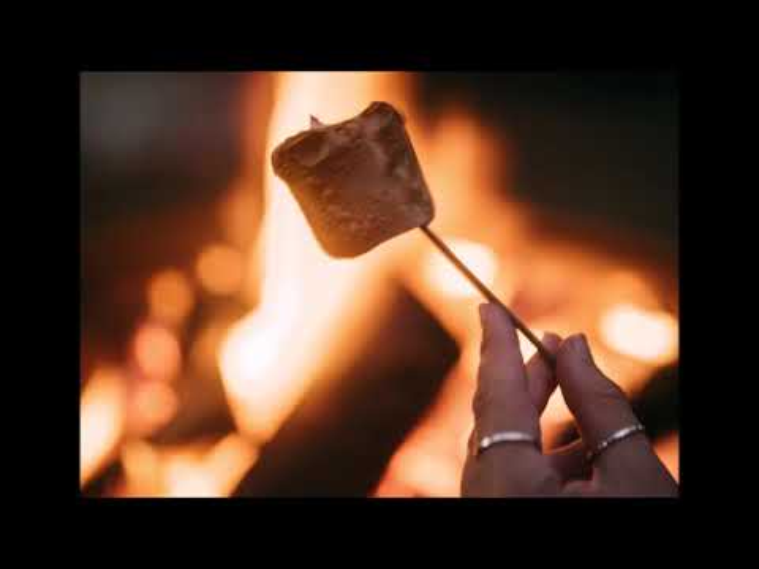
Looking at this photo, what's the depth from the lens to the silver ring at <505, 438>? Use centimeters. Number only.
30.3
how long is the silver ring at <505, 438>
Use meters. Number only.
0.019
